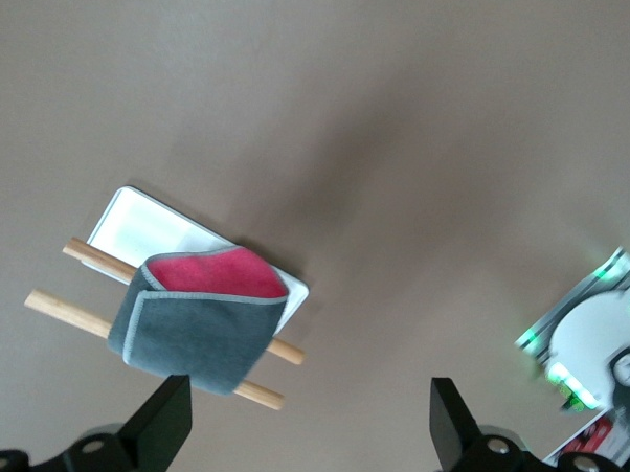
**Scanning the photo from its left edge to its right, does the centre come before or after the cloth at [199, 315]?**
after

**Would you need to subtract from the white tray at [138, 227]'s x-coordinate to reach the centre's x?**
no

